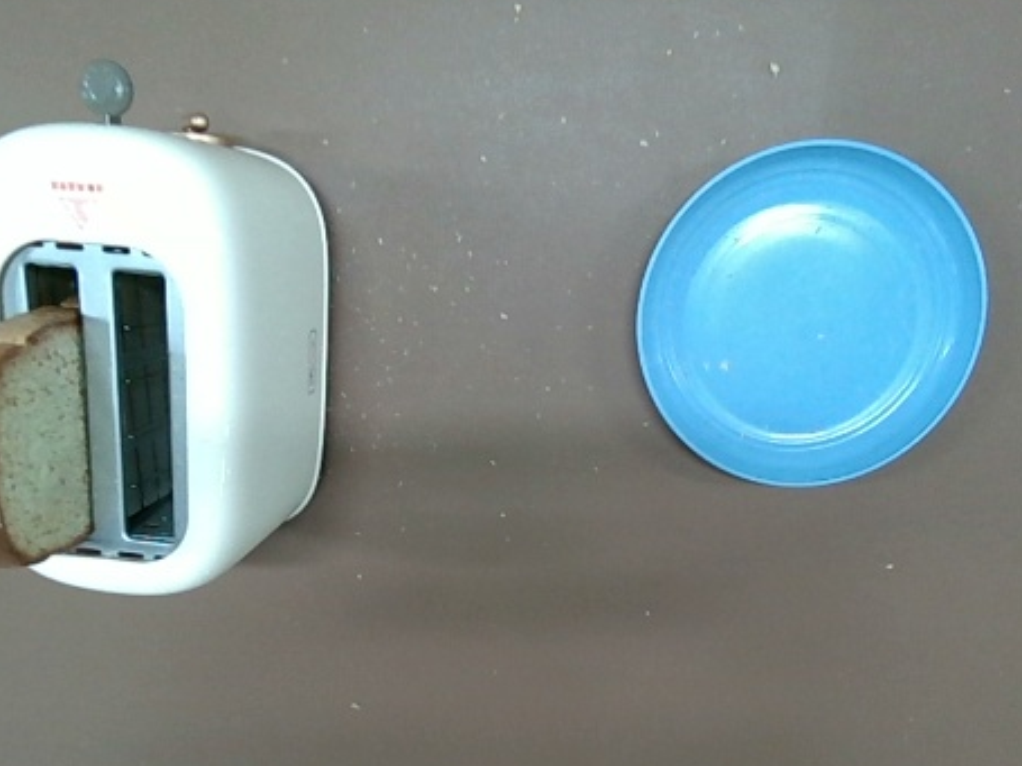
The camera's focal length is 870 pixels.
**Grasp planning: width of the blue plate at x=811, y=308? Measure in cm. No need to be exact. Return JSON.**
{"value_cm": 20}

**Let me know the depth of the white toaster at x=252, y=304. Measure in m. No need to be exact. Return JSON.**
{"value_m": 0.41}

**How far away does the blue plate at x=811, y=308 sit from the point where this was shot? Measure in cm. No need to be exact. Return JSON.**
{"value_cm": 52}

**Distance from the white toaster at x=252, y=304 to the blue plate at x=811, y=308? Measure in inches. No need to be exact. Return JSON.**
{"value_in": 13}

